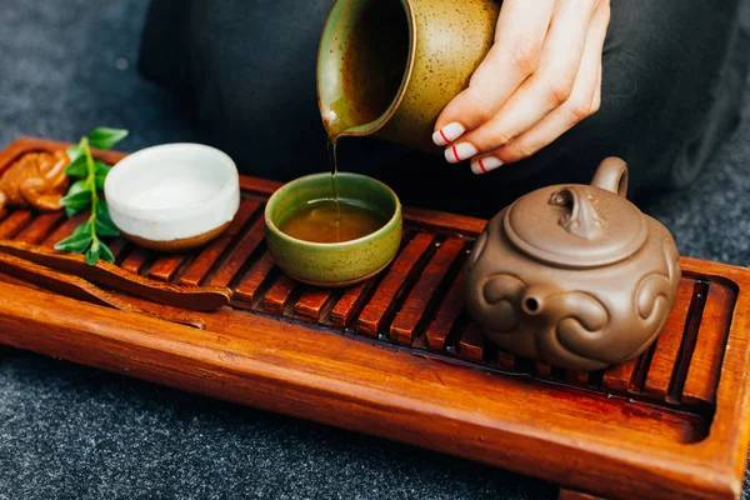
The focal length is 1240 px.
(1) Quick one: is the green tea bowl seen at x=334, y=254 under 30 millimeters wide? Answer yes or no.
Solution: no
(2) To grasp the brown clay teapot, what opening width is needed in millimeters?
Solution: Looks like 92 millimeters.
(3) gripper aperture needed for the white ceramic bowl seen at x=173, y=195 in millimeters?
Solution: I'd say 70 millimeters.
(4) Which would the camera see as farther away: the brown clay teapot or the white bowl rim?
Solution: Looks like the white bowl rim.
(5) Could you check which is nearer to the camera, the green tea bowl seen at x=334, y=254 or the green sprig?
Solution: The green tea bowl is closer to the camera.
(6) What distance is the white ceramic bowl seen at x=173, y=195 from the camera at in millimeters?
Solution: I'd estimate 672 millimeters.
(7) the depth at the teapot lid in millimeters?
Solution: It's 537 millimeters away.
